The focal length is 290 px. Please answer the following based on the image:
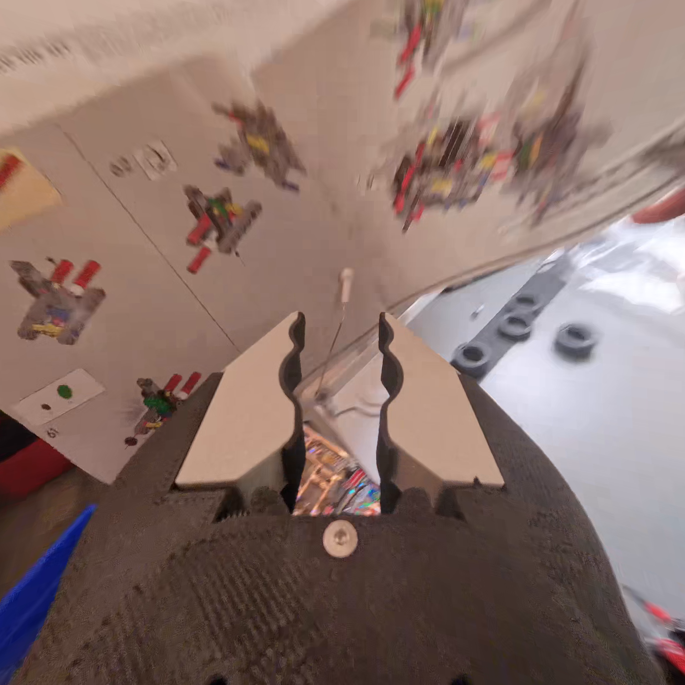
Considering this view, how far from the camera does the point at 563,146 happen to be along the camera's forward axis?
0.142 metres

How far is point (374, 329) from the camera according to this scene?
233 mm

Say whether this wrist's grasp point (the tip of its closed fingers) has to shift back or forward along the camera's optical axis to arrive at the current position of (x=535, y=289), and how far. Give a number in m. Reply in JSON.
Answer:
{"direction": "forward", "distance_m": 0.300}

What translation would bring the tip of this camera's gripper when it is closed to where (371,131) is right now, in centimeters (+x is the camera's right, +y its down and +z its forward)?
(1.8, -11.6, 2.4)

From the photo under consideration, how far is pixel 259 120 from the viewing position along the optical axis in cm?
17.0

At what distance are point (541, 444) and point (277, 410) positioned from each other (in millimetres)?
332

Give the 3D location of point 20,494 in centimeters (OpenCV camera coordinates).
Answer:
(-149.1, 70.2, 132.9)

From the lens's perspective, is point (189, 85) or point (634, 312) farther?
point (634, 312)

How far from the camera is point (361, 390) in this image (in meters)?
0.391

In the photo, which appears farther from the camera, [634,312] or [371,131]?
[634,312]

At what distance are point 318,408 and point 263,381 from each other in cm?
31.8

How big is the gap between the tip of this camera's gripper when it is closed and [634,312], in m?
0.442

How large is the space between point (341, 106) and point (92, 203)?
149 mm

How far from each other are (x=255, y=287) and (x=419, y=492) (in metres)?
0.162

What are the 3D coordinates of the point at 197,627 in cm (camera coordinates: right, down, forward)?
(-2.0, 4.0, 4.1)

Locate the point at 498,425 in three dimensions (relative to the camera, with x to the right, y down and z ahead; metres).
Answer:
(0.042, 0.022, 0.076)

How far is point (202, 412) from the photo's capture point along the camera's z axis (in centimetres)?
7.9

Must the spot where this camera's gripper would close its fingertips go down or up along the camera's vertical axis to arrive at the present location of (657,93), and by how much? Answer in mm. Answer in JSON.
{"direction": "up", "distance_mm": 88}

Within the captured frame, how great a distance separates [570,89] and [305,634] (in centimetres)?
21.5

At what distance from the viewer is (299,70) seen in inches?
6.58

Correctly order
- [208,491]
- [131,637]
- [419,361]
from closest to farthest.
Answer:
[131,637] < [208,491] < [419,361]

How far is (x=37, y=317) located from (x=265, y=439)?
0.531 ft

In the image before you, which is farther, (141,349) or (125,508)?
(141,349)

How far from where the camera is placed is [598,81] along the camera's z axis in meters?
0.127

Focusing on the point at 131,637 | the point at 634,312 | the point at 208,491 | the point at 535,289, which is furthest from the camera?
the point at 535,289

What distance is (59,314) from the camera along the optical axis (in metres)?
0.151

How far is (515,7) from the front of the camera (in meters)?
0.134
